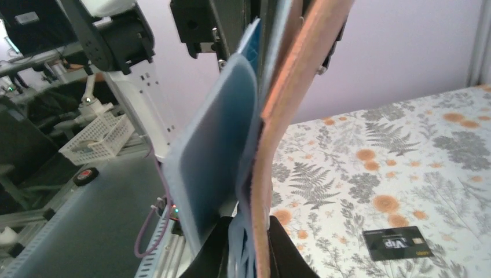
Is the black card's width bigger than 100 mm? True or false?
False
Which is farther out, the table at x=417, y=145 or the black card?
The table
